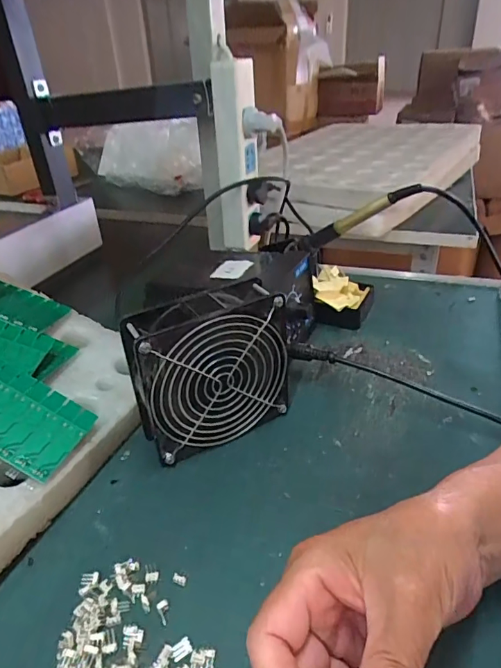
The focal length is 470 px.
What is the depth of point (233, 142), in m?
0.567
